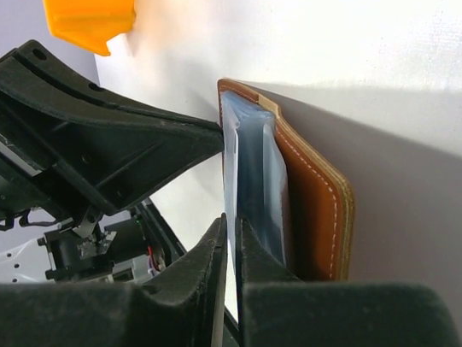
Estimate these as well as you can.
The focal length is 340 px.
side-to-side offset of the yellow bin @ x=88, y=8 from fingertips
Roughly is fine. Spell it out.
Left five inches.
The distance from the gripper fingertips to the card holder @ x=320, y=191 is what? Roughly is fine. Spell it out.
Two inches.
Tell me the distance from the camera to the yellow bin @ x=88, y=8. Roughly is fine. Spell it out.
Twelve inches.
